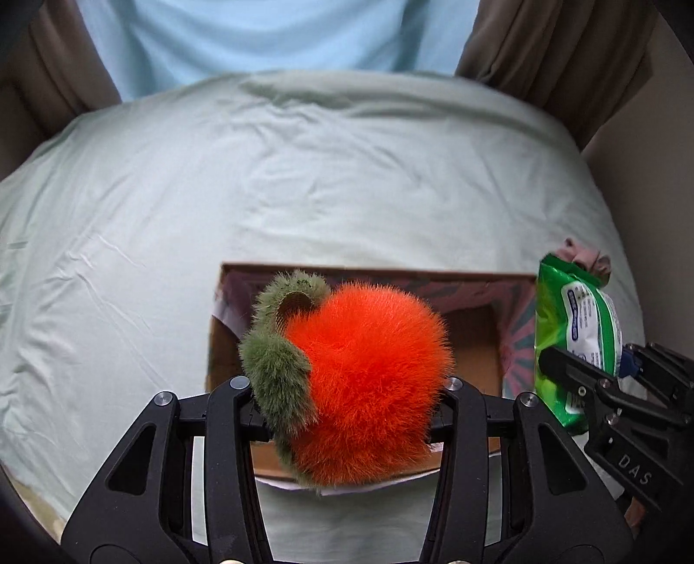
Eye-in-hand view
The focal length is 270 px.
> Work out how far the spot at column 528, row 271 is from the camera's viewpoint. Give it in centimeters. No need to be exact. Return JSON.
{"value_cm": 34}
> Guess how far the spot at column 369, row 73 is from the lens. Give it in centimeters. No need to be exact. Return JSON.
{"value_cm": 45}
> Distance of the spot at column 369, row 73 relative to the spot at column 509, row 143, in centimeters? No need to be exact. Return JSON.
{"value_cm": 33}
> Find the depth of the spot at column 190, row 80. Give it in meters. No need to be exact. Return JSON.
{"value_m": 0.63}
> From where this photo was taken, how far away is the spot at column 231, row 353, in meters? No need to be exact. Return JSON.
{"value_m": 0.21}
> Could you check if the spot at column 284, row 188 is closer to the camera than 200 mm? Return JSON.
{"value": false}
